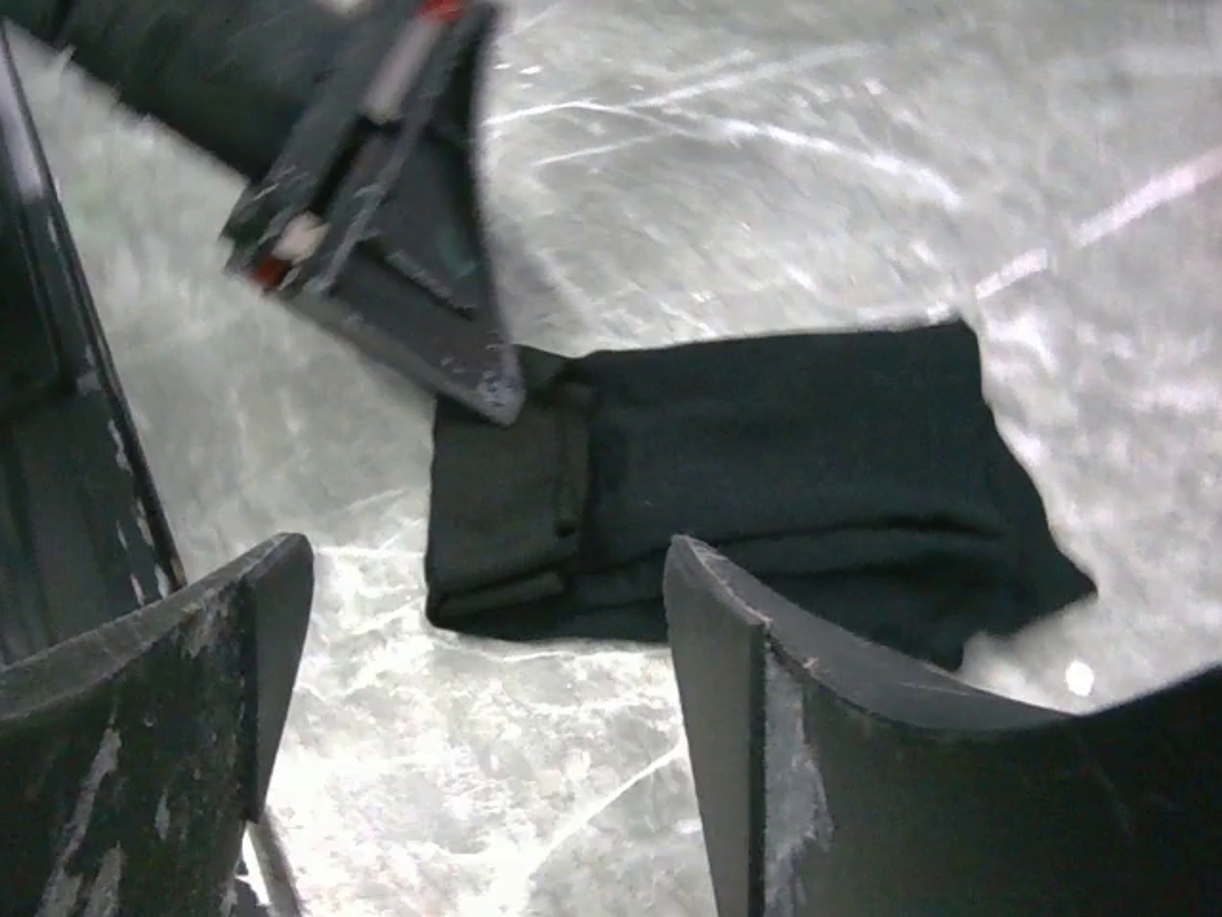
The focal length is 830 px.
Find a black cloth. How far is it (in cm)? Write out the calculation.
Position in the image: (795, 447)
Opposite edges: (431, 526), (1033, 490)
Size in pixels = sqrt((1033 - 431)**2 + (526 - 490)**2) = 603 px
Real size ~ 18.3 cm
Distance = focal length * real size / size in pixels = 830 * 18.3 / 603 = 25.2 cm
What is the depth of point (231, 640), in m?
0.11
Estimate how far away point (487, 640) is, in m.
0.26
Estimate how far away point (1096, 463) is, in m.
0.26
